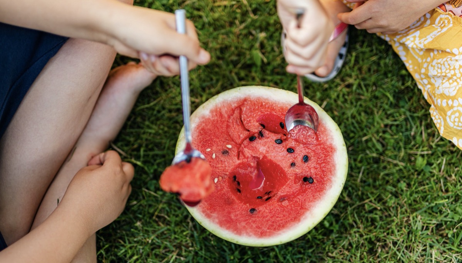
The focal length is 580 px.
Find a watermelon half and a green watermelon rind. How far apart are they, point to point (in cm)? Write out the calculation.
Watermelon half: at (265, 166), depth ≈ 86.1 cm
Green watermelon rind: at (320, 204), depth ≈ 81.7 cm
Gap in the image plane ≈ 9.1 cm
Depth gap = 86.1 − 81.7 = 4.4 cm
Straight-line distance = √(gap in the image plane² + depth gap²) = √(9.1² + 4.4²) = 10.1 cm
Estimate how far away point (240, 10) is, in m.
1.026
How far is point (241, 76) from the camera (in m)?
1.008
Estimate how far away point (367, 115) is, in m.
0.994
